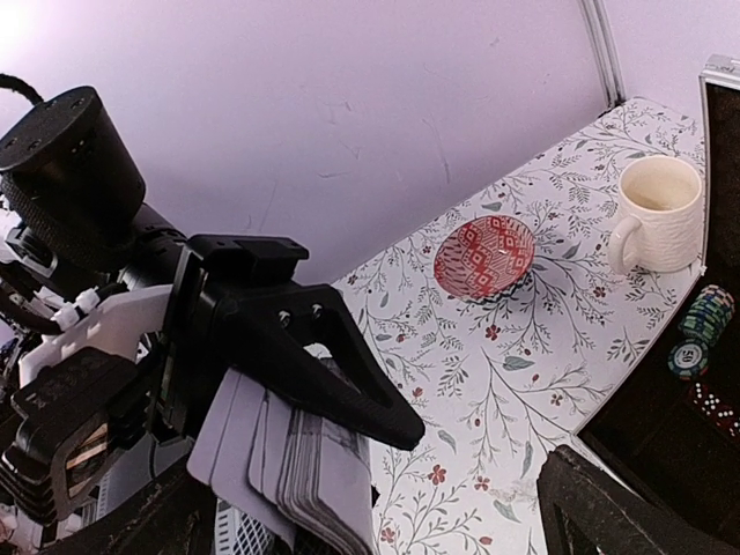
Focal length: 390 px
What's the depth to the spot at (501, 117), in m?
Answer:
About 0.583 metres
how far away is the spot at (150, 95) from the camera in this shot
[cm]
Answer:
About 44.5 centimetres
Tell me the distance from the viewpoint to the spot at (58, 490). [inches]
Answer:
About 2.6 inches
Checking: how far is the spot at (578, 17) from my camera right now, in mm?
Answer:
About 493 millimetres
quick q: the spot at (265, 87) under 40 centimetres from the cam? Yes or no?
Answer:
No
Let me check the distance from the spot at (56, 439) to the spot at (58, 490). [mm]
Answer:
About 17 millimetres
